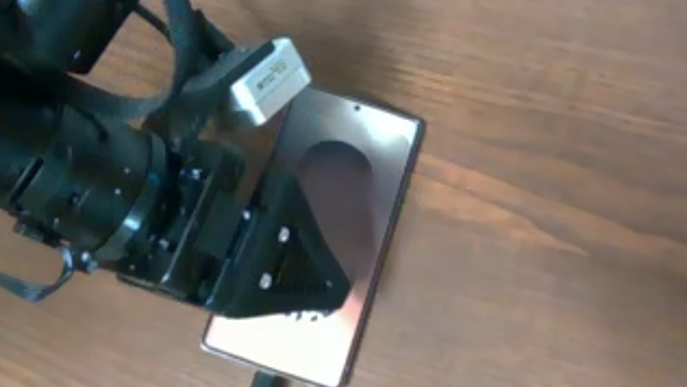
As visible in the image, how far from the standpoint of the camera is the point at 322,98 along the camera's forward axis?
43.3cm

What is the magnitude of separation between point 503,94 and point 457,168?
55 mm

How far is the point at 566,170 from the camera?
0.40 metres

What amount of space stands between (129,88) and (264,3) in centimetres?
10.8

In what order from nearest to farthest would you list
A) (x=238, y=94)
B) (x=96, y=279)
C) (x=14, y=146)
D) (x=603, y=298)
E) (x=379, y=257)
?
(x=14, y=146) → (x=238, y=94) → (x=603, y=298) → (x=379, y=257) → (x=96, y=279)

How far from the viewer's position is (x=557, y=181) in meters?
0.40

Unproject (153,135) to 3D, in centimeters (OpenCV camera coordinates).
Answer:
(-8.1, -2.4, 29.9)

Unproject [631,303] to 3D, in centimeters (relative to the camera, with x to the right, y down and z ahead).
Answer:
(14.7, 5.6, 36.3)

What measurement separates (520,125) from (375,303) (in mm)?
134

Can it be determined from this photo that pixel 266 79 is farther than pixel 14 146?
Yes

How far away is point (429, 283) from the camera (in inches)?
15.12

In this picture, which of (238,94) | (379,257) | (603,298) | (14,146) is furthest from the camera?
(379,257)

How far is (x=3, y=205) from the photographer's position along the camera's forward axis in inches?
10.40

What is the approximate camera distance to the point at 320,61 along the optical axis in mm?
457

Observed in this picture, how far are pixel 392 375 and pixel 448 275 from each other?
0.06m

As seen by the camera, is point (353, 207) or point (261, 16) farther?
point (261, 16)

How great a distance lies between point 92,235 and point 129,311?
141 millimetres

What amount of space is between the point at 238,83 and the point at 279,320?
136 millimetres

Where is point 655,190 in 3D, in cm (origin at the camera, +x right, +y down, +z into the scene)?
(16.7, -0.1, 38.6)

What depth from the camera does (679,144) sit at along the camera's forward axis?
1.295 ft

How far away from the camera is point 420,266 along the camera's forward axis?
0.39 m

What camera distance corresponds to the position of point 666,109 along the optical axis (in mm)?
405
